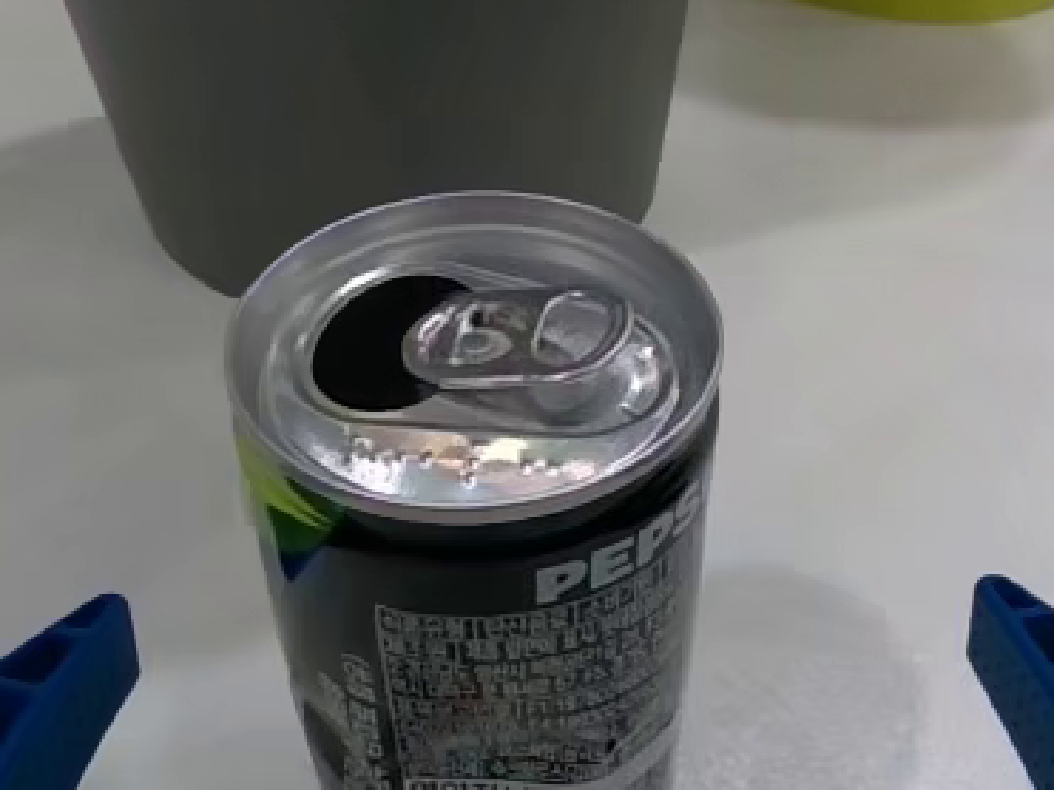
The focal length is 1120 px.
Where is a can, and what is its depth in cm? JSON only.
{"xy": [475, 490], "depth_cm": 10.4}
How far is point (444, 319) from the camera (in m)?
0.123
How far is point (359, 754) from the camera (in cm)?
13.1
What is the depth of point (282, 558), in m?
0.115
